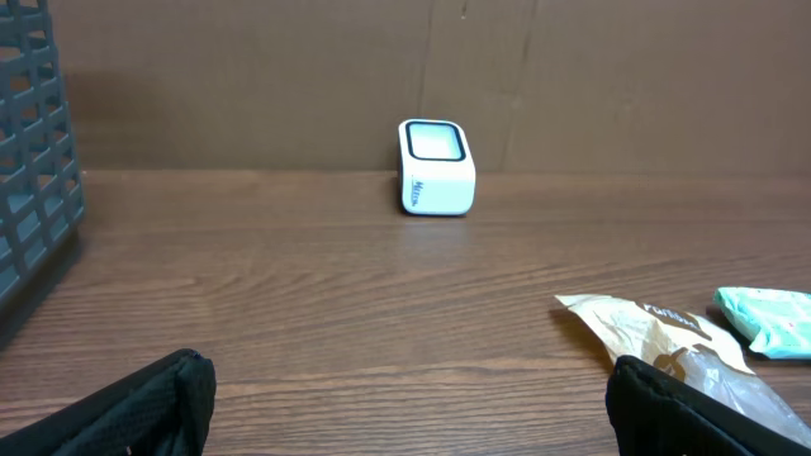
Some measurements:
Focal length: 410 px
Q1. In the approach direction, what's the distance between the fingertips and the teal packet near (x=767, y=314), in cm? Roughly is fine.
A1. 22 centimeters.

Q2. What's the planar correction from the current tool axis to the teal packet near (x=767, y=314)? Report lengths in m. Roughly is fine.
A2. Right by 0.32 meters, down by 0.15 meters.

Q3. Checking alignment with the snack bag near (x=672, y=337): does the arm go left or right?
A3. Right.

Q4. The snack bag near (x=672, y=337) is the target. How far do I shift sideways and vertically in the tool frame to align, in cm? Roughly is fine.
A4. Right by 19 centimeters, down by 13 centimeters.

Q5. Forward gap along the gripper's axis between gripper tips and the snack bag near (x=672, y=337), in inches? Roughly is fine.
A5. 6 inches.

